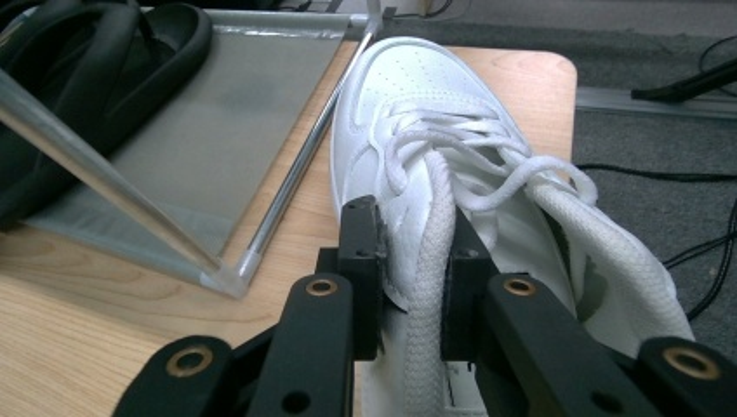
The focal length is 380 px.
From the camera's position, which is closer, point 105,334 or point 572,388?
point 572,388

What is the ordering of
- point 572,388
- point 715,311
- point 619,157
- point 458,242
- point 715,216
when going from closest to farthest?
1. point 572,388
2. point 458,242
3. point 715,311
4. point 715,216
5. point 619,157

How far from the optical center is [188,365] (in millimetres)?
58

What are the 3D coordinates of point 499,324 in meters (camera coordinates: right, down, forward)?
(0.023, 0.020, 0.066)

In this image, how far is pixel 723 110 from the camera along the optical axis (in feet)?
3.31

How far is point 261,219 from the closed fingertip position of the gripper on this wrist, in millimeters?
161

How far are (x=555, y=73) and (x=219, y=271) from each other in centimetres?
26.7

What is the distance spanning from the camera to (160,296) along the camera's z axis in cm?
23.6

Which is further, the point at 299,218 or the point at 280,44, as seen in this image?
the point at 280,44

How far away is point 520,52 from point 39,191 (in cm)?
37.4

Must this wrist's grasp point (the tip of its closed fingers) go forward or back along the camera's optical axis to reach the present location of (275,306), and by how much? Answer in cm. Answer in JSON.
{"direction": "forward", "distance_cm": 10.8}

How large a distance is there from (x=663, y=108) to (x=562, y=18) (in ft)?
1.61

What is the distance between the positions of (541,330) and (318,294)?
39mm

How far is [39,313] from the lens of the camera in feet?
0.80

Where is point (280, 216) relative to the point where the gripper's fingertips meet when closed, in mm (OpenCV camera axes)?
(-66, -1, 139)

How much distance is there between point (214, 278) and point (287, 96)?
0.553ft

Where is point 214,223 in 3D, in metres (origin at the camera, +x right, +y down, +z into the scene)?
(-0.103, 0.010, 0.253)

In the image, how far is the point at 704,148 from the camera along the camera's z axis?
3.147 feet

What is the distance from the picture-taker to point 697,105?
1030mm

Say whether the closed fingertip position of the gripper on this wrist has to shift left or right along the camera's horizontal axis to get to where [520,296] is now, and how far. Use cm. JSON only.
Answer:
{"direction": "right", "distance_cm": 1.9}

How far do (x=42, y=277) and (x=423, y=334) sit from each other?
297mm

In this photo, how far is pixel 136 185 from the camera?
28.4 centimetres

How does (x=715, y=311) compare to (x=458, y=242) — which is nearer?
(x=458, y=242)

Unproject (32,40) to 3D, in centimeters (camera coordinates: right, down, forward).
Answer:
(-27.5, -13.7, 30.8)

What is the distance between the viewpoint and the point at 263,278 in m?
0.23

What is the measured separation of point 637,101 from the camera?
1.07 metres

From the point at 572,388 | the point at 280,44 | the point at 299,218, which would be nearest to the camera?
the point at 572,388
